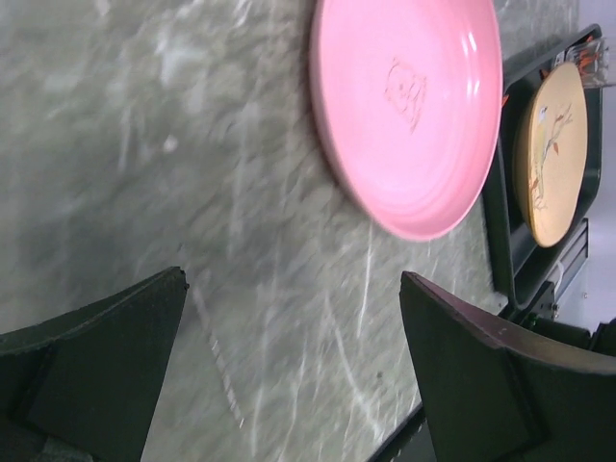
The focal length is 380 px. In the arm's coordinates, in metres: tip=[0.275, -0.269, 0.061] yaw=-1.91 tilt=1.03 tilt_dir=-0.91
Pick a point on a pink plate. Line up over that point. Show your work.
Pink plate: pixel (407, 71)
Going straight down, the gripper lands at: (228, 263)
Offset right in the picture ≈ 0.131 m
Offset up in the picture ≈ 0.121 m
Picture right, in the arm's axes = (cos(yaw), sin(yaw)) = (cos(-1.91), sin(-1.91)) = (-0.333, -0.943)
Picture up, in the arm's axes = (-sin(yaw), cos(yaw)) = (0.943, -0.333)
Move = offset right × picture right + offset up × picture up = 0.131 × (-0.333, -0.943) + 0.121 × (0.943, -0.333) = (0.070, -0.164) m
New position = tip + move = (0.275, -0.269) + (0.070, -0.164) = (0.345, -0.433) m
Distance to move = √(0.070² + (-0.164)²) = 0.178 m
Lined up before the move (within 0.02 m)? 0.178 ≥ 0.02, so no
